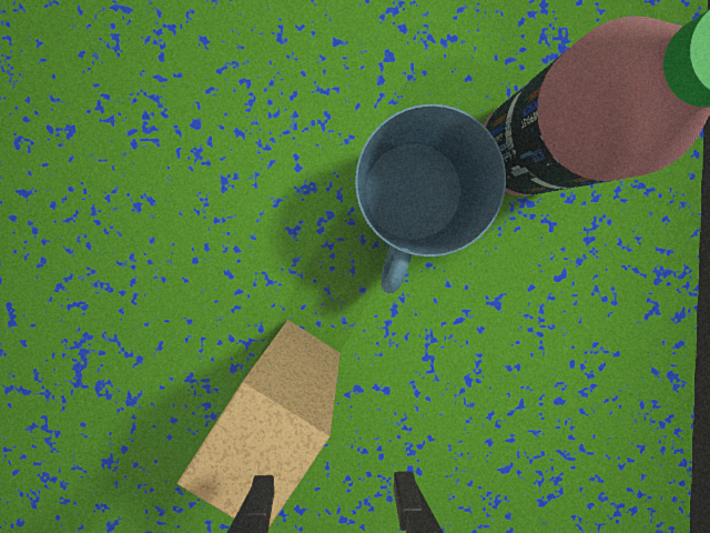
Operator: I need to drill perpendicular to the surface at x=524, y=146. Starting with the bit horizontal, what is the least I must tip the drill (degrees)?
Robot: 0
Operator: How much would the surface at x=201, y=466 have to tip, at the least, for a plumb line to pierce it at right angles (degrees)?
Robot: 0
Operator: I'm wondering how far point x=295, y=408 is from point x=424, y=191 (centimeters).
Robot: 18
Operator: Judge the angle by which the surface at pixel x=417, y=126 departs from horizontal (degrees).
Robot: 86
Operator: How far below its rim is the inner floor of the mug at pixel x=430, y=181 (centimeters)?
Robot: 8
